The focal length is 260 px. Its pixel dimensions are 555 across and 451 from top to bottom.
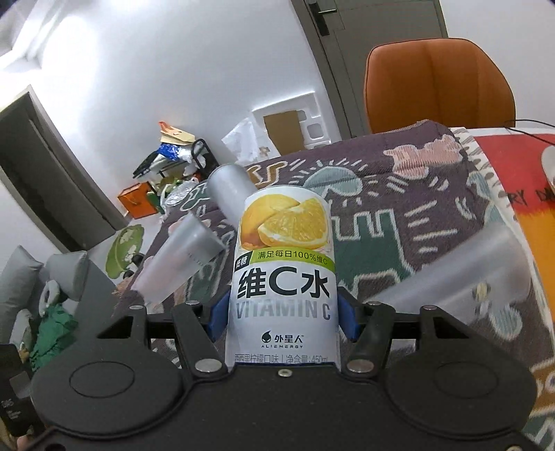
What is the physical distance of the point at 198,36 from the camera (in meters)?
1.239

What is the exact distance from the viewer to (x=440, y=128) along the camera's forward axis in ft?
1.329

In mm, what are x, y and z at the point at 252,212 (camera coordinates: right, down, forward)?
(-17, -9, 133)

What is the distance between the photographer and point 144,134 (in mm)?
1830

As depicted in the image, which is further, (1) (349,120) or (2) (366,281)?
(1) (349,120)

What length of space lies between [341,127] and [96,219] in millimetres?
2697

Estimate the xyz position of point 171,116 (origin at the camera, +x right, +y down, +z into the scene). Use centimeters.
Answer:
(-86.2, -86.2, 169.7)

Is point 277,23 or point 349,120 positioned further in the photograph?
point 349,120

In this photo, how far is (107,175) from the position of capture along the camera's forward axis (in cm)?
220.8

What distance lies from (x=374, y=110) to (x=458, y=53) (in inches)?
13.18

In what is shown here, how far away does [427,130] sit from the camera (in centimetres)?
42.3

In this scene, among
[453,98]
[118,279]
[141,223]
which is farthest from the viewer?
[141,223]

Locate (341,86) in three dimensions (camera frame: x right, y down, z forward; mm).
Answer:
(352, -882, 1392)

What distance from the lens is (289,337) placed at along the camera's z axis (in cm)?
9.7

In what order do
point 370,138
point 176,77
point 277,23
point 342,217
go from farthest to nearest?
point 176,77 → point 277,23 → point 370,138 → point 342,217

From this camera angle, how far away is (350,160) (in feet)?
1.417

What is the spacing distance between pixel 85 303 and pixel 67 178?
167.2 cm

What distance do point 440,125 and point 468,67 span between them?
1.037ft

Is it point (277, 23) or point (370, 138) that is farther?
point (277, 23)

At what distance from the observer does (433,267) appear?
0.193 m

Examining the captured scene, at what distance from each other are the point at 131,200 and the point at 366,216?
252.0 centimetres

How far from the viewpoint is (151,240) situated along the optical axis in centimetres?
199.6

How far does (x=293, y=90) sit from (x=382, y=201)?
4.627ft
